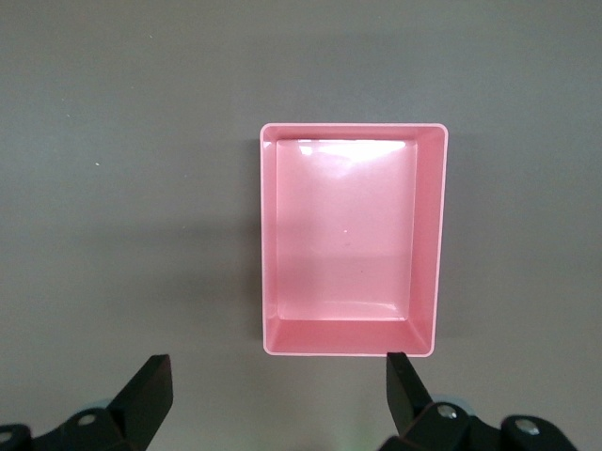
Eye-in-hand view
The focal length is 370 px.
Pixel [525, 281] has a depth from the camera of 23 inches.
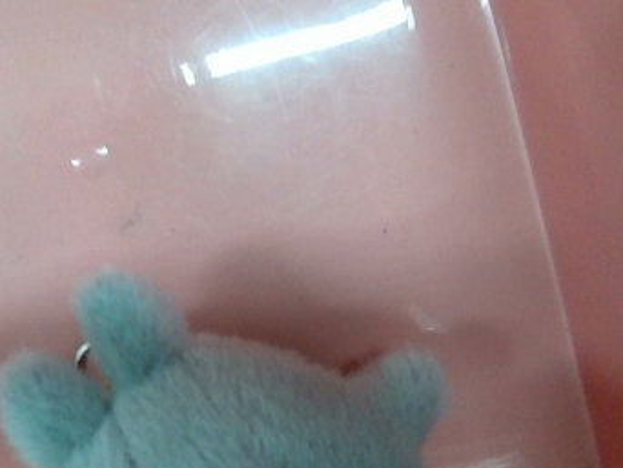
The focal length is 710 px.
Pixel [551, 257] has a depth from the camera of 7 inches.
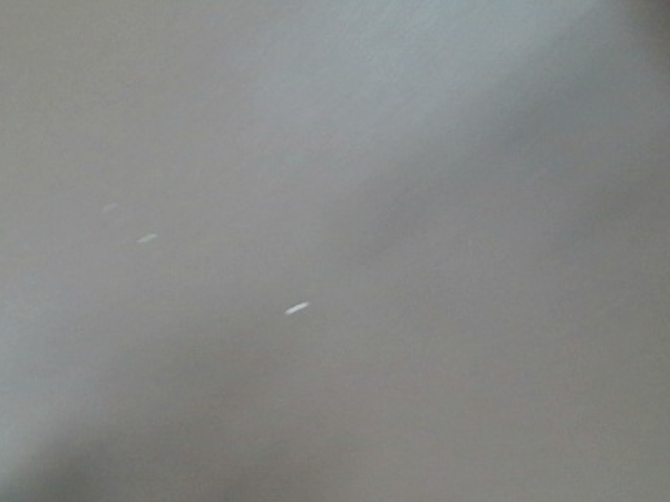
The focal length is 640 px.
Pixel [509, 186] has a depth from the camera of 14 inches.
